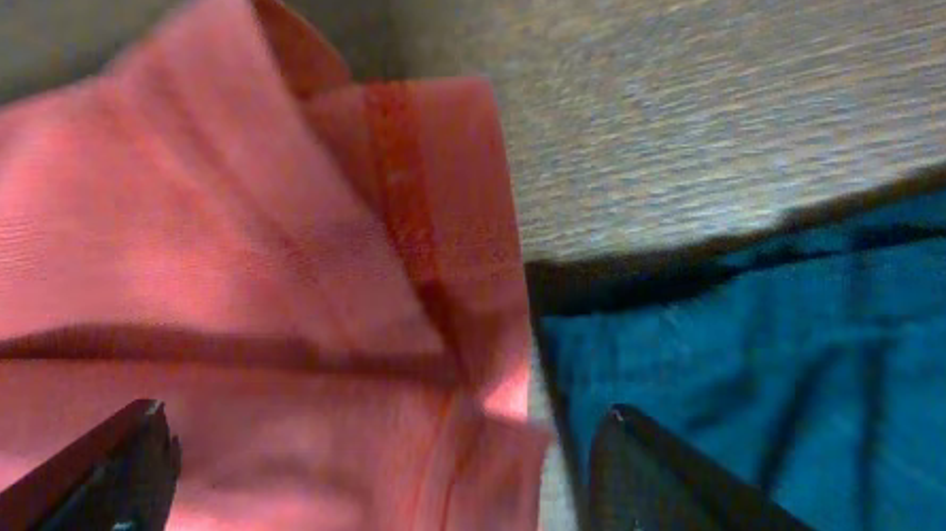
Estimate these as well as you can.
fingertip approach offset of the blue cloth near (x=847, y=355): 0.024 m
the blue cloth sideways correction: right 0.081 m
